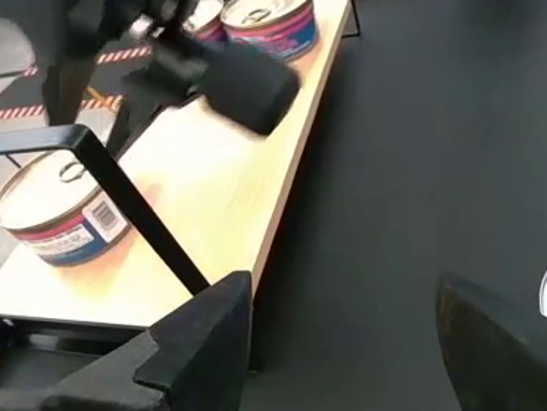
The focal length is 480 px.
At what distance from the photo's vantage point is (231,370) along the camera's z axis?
0.285 ft

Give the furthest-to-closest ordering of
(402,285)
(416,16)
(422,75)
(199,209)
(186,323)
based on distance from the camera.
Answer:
(416,16), (422,75), (199,209), (402,285), (186,323)

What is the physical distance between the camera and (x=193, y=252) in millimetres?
302

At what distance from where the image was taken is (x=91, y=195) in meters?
0.307

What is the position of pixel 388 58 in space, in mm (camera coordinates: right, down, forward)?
(116, -147, 474)

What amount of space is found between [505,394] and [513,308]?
0.015 m

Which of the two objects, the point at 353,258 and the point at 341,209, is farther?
the point at 341,209

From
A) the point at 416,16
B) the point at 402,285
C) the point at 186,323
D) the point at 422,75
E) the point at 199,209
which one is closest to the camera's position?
the point at 186,323

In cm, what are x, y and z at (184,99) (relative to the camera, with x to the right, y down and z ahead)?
(-4.4, -5.2, 24.1)

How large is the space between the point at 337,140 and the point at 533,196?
163 mm

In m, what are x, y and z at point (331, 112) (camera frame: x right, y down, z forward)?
(0.054, -0.085, 0.439)

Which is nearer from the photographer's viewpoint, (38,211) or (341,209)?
(38,211)

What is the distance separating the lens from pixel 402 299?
28.1 centimetres

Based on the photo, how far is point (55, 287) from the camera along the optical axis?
31.4 cm

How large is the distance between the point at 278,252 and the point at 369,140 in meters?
0.128

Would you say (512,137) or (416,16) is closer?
(512,137)

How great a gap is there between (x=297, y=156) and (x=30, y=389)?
241 millimetres

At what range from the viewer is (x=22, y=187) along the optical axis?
0.342 meters

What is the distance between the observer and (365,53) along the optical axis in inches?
19.46

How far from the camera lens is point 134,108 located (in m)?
0.256

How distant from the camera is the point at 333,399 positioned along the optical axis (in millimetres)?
251

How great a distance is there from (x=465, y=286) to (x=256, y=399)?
0.664 ft

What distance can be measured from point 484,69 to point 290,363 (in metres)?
0.309
